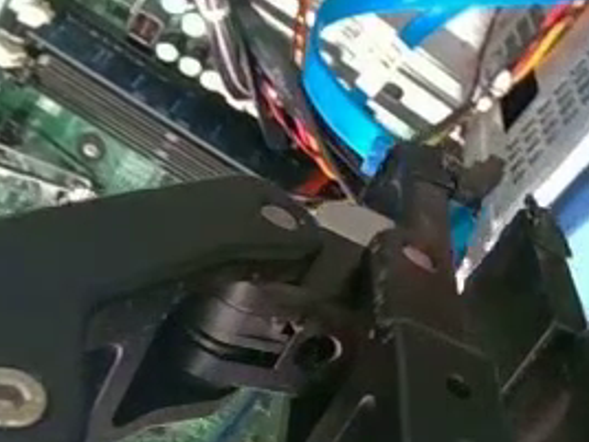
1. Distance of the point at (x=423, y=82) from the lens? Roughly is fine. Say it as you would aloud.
thirty-three centimetres
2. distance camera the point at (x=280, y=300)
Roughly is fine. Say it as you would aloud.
eleven centimetres
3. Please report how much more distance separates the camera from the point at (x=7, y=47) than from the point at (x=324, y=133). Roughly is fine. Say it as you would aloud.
five centimetres
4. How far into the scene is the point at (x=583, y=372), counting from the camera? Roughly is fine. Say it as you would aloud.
eleven centimetres
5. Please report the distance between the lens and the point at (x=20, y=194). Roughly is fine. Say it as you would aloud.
thirty-six centimetres
